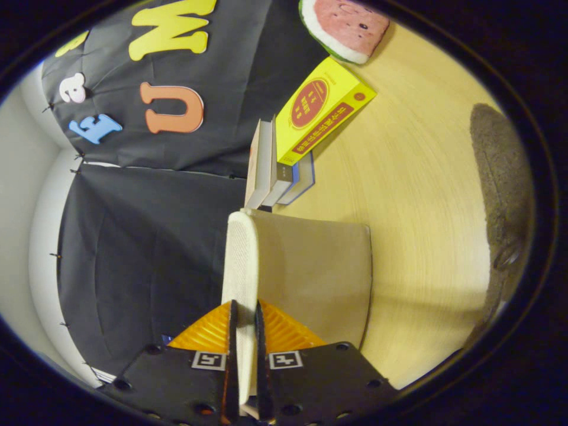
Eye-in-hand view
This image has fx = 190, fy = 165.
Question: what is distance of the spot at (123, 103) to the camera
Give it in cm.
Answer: around 47.9 cm

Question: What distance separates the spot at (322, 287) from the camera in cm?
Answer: around 15.8 cm

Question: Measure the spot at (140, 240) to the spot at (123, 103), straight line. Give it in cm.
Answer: around 85.2 cm

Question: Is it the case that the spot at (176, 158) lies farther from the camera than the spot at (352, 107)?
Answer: yes

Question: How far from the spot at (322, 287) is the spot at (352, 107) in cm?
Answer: around 30.1 cm

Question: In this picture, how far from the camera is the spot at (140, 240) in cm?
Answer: around 82.6 cm

